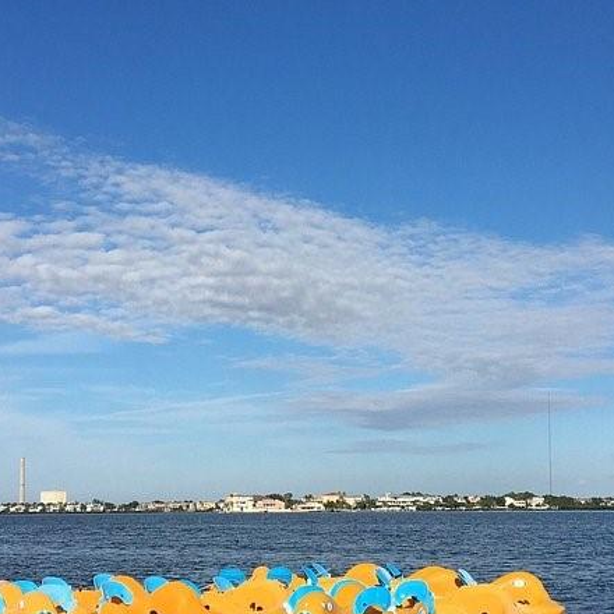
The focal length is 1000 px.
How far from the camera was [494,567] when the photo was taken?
52.0 m

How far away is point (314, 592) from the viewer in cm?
1944

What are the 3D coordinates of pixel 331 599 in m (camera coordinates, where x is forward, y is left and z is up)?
(19.53, -0.49, -5.89)

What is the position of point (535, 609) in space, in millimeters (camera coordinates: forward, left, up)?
(23745, -5598, -7437)

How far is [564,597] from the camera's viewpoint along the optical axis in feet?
113

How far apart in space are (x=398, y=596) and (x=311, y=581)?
11.2ft

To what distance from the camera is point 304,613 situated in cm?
1883

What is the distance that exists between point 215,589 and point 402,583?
18.5ft

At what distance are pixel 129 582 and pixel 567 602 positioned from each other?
1687cm

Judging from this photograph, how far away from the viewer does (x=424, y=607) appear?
21.2 metres

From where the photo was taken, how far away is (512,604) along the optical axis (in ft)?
75.2

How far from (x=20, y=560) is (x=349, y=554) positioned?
70.3ft

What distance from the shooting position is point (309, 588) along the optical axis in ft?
67.7

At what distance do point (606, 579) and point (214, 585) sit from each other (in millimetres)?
21898

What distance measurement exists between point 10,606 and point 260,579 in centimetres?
659

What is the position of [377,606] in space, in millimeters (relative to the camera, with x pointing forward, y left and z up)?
(19889, -1440, -6147)

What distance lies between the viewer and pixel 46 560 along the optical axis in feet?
202

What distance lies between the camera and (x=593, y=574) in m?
45.2
